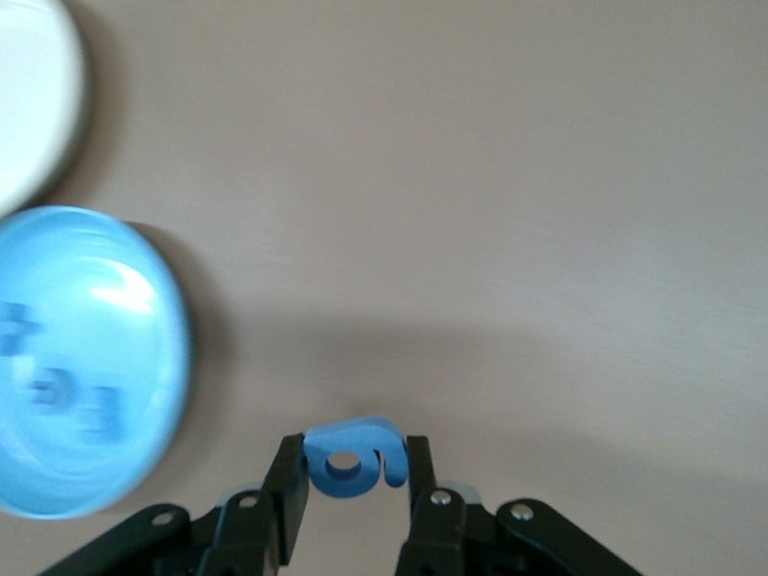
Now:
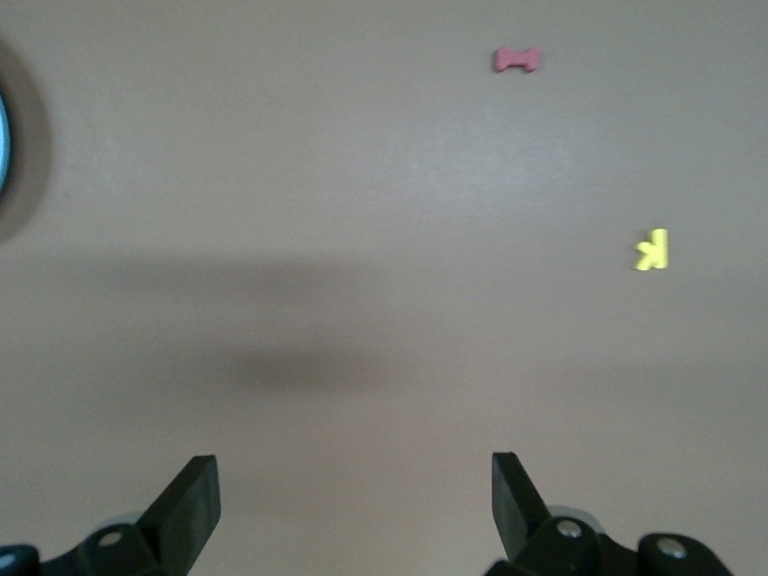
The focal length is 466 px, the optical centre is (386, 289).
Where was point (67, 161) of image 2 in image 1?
[193, 420]
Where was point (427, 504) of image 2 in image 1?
out of view
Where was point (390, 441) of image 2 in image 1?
out of view
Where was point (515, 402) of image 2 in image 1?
out of view
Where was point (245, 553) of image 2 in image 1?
out of view
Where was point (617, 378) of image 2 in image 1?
out of view
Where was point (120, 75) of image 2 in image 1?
[277, 321]
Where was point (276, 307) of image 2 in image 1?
out of view
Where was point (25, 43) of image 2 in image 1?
[180, 276]
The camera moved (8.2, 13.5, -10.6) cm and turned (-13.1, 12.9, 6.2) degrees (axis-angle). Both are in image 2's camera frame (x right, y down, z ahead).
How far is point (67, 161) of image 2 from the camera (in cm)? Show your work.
Match in image 1: (193, 420)
Lens distortion: small
With the camera's turn undone = (193, 420) rotated by (13.1, -12.9, -6.2) degrees = (79, 346)
Disparity in y = 346 - 161 = 185 px
Pixels from centre = 346 - 289 = 57 px
Depth = (focal length * move down - pixels from centre * move ahead) / disparity = (466 * 13.5 - 57 * (-10.6)) / 185 = (6291 - (-604.2)) / 185 = 6895.2 / 185 = 37.3 cm
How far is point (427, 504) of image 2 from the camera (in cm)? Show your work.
Match in image 1: out of view, so can't triangulate
Estimated depth ~ 41.7 cm
